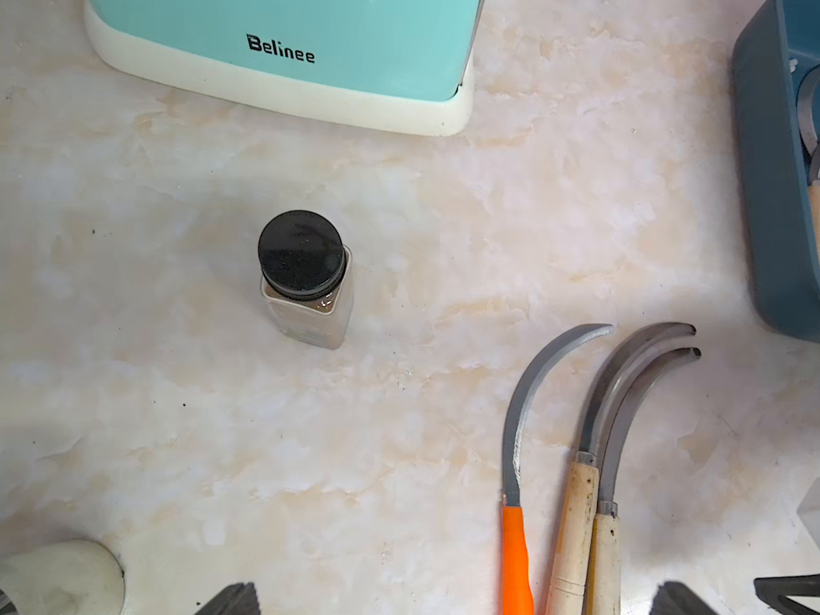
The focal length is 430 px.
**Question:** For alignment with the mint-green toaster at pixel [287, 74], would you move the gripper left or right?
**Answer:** The mint-green toaster at pixel [287, 74]? left.

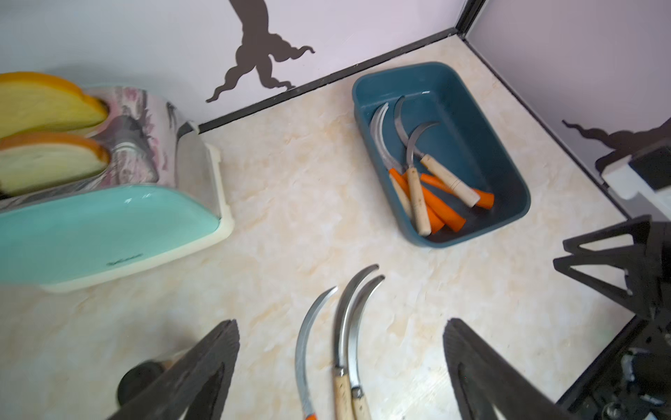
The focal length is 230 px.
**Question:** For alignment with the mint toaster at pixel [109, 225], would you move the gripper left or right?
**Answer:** The mint toaster at pixel [109, 225]? left.

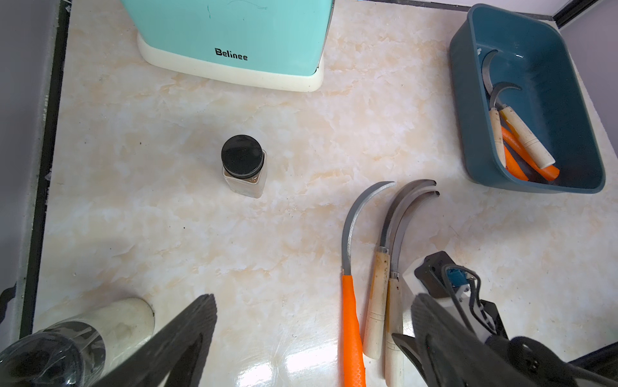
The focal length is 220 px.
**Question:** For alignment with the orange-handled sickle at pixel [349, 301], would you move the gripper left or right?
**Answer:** The orange-handled sickle at pixel [349, 301]? right.

